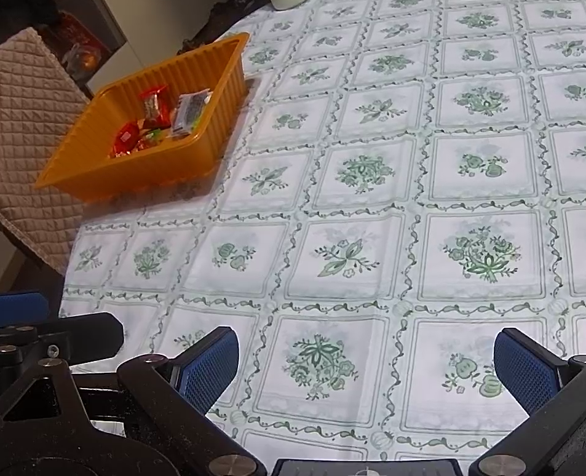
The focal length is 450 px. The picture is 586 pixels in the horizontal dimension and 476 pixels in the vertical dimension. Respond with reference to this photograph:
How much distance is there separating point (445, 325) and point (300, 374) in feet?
0.329

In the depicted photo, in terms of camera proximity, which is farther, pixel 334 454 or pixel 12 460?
pixel 334 454

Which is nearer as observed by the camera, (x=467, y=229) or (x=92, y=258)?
(x=467, y=229)

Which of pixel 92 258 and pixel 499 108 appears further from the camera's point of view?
pixel 92 258

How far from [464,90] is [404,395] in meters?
0.301

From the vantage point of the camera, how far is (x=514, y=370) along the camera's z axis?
10.9 centimetres

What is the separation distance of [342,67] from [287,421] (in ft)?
1.321

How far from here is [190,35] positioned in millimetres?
2717

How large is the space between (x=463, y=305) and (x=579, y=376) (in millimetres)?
213

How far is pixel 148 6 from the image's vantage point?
7.711 ft

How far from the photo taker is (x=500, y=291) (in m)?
0.274

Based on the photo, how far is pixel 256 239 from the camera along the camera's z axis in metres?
0.391

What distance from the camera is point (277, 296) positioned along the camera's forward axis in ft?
1.136

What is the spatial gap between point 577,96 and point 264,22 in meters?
0.529

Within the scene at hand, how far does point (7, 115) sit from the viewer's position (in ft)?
2.982

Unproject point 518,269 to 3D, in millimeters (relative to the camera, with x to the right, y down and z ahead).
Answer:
(147, 22, 277)

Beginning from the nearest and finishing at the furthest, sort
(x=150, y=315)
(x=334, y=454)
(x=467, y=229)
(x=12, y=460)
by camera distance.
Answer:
(x=12, y=460) < (x=334, y=454) < (x=467, y=229) < (x=150, y=315)

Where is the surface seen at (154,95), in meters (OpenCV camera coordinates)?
(-0.192, -0.189, 0.582)

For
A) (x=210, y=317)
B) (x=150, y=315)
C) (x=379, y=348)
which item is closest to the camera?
(x=379, y=348)

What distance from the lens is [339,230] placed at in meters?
0.363

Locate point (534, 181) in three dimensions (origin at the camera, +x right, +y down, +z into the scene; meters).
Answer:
(0.182, -0.043, 0.314)

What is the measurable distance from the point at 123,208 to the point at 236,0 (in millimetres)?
2924

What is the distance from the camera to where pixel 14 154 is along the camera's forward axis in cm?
92.8
